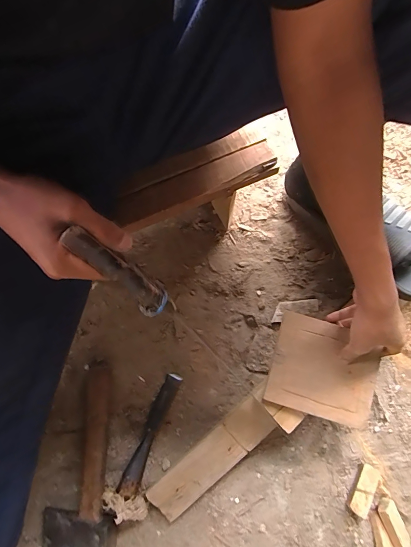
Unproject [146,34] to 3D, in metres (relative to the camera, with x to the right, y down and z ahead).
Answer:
(-0.050, -0.201, 0.282)

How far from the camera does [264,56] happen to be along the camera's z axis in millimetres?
283

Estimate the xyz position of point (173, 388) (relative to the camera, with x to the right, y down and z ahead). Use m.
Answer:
(-0.051, 0.183, 0.533)

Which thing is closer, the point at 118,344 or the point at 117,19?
the point at 117,19

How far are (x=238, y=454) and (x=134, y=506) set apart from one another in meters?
0.161

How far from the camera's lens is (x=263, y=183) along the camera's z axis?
1.950ft

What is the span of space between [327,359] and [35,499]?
0.483m

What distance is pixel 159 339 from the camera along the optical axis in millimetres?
542

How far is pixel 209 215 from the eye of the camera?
1.872 feet

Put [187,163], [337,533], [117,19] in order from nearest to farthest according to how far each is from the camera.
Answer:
[117,19], [187,163], [337,533]

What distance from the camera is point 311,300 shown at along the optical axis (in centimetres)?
55.0

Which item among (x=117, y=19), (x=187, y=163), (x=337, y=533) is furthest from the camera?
(x=337, y=533)

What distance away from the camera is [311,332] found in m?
0.459

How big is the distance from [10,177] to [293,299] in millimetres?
437

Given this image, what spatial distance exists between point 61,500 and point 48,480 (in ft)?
0.118

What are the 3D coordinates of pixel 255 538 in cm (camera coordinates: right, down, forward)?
(7.4, 39.1, 49.2)

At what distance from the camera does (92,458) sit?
49.5 cm

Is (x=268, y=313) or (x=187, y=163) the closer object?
(x=187, y=163)

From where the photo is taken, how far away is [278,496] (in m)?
0.503

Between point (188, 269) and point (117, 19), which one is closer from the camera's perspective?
point (117, 19)

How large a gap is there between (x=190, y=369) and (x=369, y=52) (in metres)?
0.455

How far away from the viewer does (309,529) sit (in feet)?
1.616

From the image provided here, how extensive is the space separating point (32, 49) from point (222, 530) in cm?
63.3
